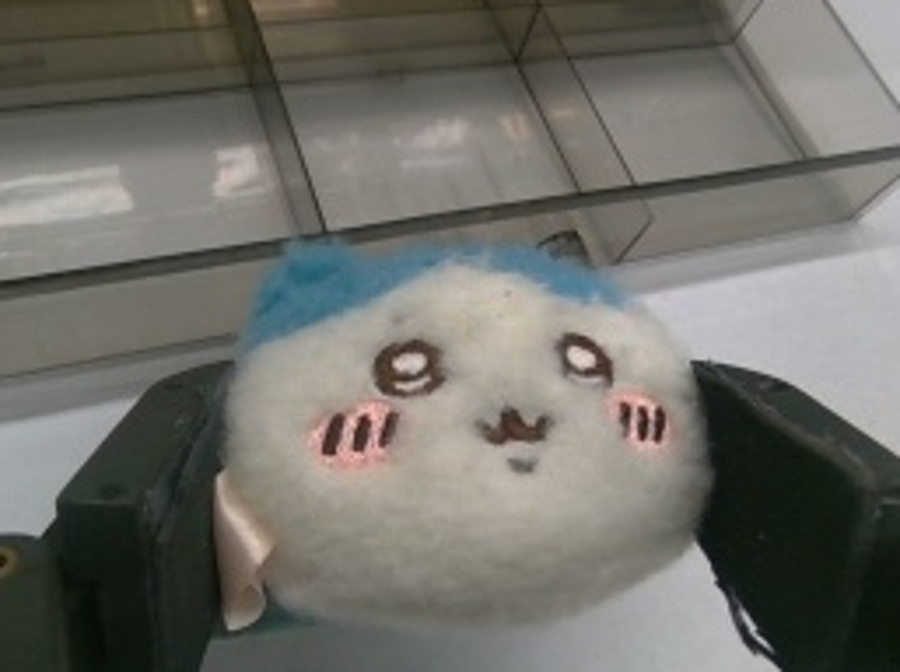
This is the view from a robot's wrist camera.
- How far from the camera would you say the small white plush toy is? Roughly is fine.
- 0.07 metres
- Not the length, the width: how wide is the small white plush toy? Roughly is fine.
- 0.05 metres
